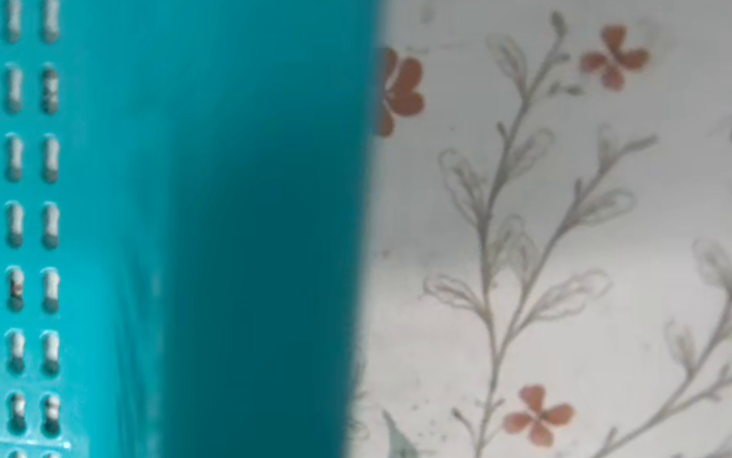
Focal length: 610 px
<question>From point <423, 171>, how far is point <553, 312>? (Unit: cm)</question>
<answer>4.2 centimeters.</answer>
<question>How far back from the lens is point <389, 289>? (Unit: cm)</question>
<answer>15.4 centimeters.</answer>
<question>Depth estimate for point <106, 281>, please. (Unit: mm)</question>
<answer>136 millimeters.</answer>
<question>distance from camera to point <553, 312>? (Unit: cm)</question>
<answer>16.2 centimeters.</answer>
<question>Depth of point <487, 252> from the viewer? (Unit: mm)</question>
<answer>157 millimeters.</answer>
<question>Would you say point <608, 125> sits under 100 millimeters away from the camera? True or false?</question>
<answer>False.</answer>
